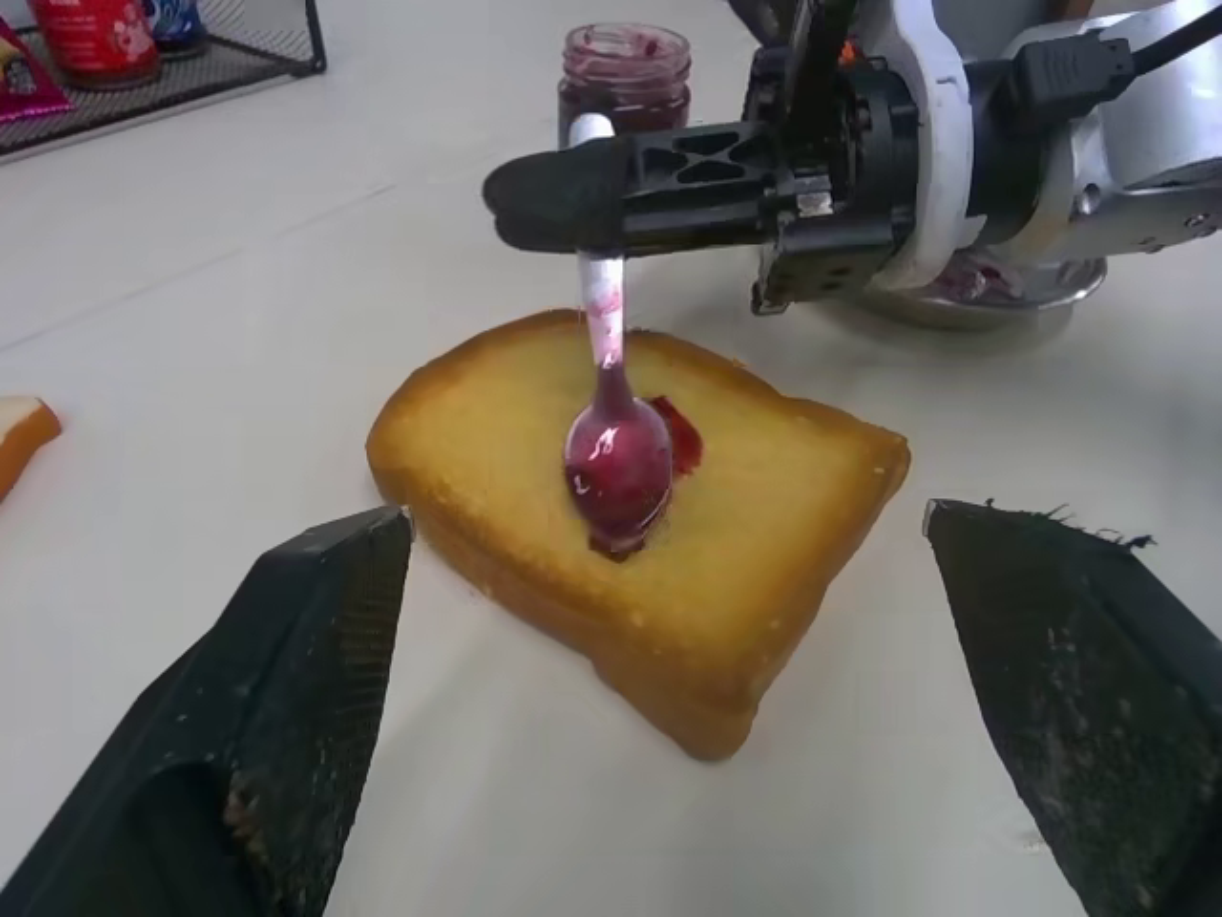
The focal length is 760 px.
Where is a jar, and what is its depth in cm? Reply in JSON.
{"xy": [625, 71], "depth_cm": 29.4}
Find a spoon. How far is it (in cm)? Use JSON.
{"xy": [617, 447], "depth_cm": 17.7}
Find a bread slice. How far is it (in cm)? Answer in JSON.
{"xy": [690, 625], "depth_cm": 17.3}
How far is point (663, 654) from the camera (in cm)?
17.0
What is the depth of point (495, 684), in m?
0.18
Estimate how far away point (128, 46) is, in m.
0.44
